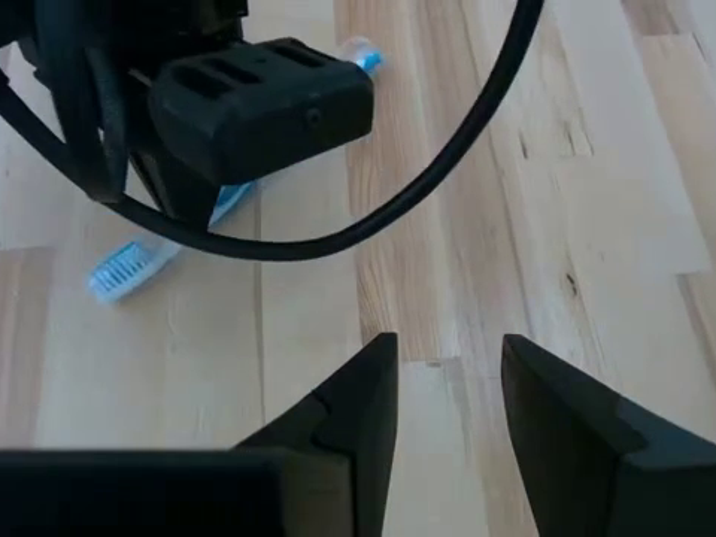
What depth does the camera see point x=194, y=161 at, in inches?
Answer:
approximately 5.0 in
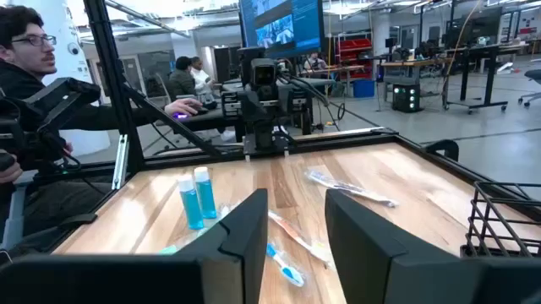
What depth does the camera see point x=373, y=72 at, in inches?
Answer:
approximately 216.5 in
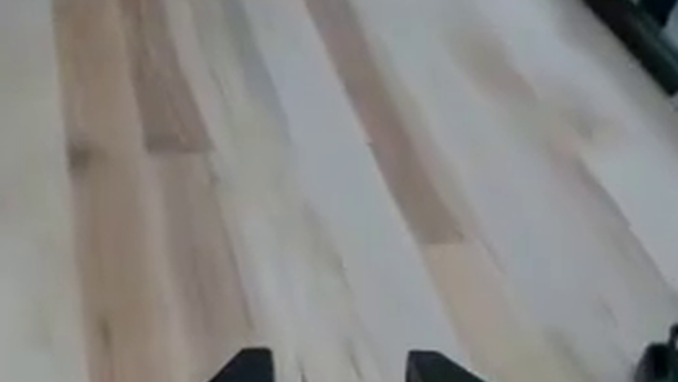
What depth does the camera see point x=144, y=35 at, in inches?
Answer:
approximately 21.8 in
